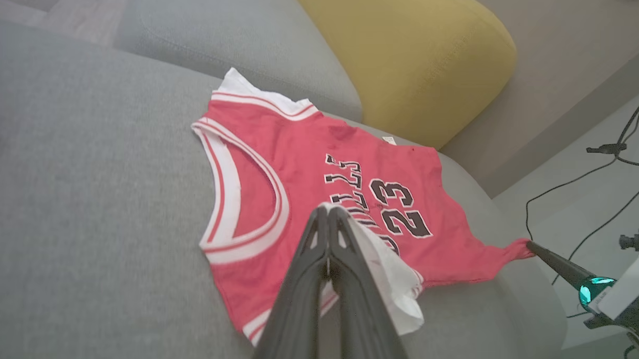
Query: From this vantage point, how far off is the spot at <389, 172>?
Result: About 15.9 in.
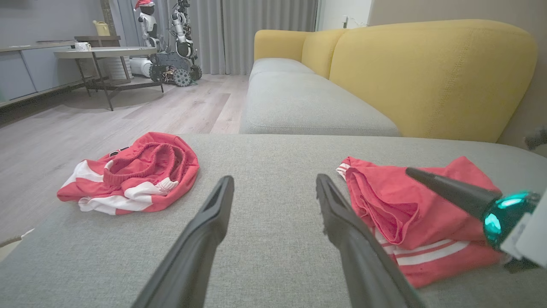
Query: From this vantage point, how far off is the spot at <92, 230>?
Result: About 9.9 in.
